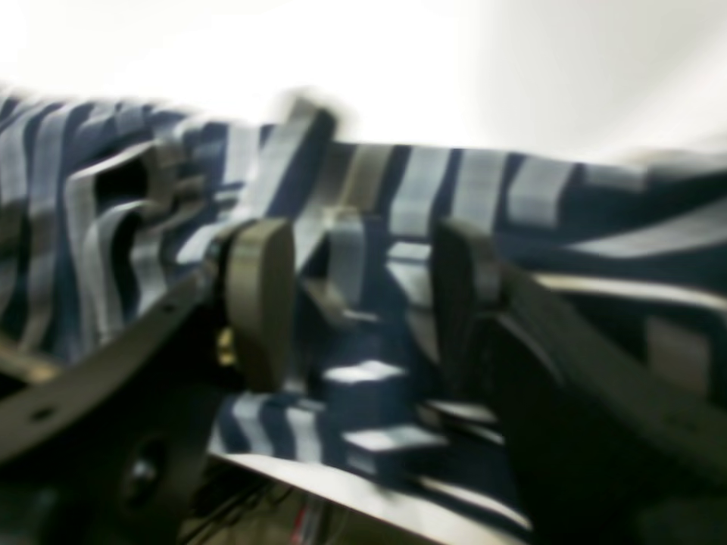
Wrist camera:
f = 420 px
What's the distance to the spot at pixel [185, 24] from the camera position?
Options: 23.5 cm | 12.6 cm
23.5 cm
Could you tell me how far apart the spot at pixel [464, 23] and the spot at pixel [185, 24] really are?
Options: 10.4 cm | 23.8 cm | 15.7 cm | 6.9 cm
15.7 cm
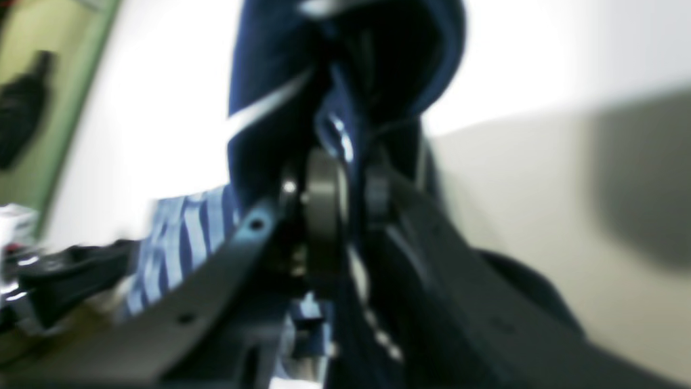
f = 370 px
What's the distance to the spot at pixel [630, 72] from the camera position?
Options: 74.4 cm | 36.7 cm | 8.9 cm | 18.1 cm
18.1 cm
Could you tell me how far apart the spot at pixel [328, 191] and the spot at pixel [545, 205] really are?
Options: 20.8 cm | 30.2 cm | 14.4 cm | 9.9 cm
14.4 cm
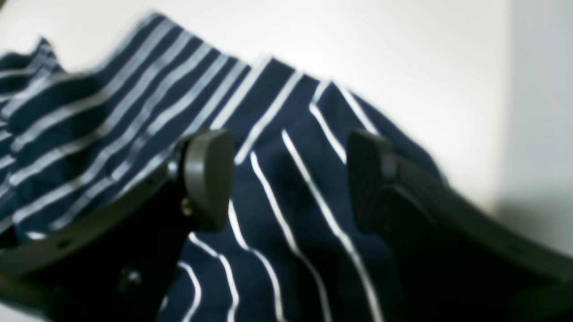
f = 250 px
What's the distance to the spot at pixel [259, 94] from the camera position?
Options: 19.6 cm | 38.2 cm
19.6 cm
Could you tell me how far apart the spot at pixel [339, 192] and the spot at pixel [130, 53] really are?
Options: 40.5 cm | 23.0 cm
23.0 cm
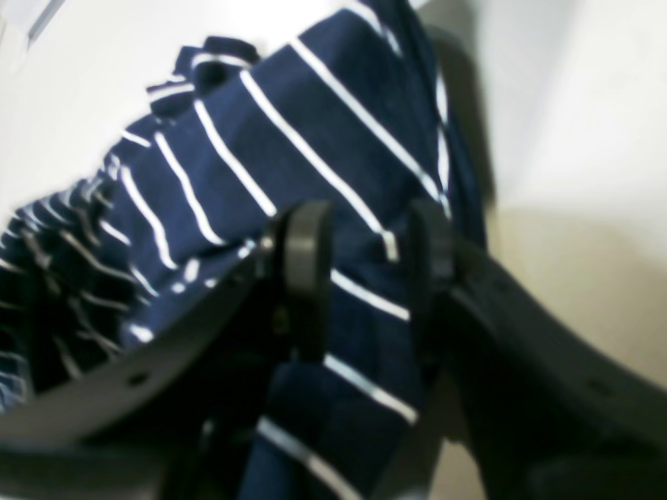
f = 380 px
What's the distance to the spot at pixel [643, 60] from the camera position?
Options: 8.4 cm | 16.8 cm | 11.9 cm
11.9 cm
Could you tell me how far apart the spot at pixel [643, 60] and the spot at pixel [542, 48] really are?
Options: 2.3 cm | 5.1 cm | 3.5 cm
3.5 cm
